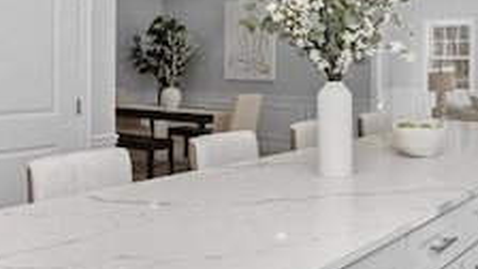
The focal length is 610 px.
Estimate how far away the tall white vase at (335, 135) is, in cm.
224.2
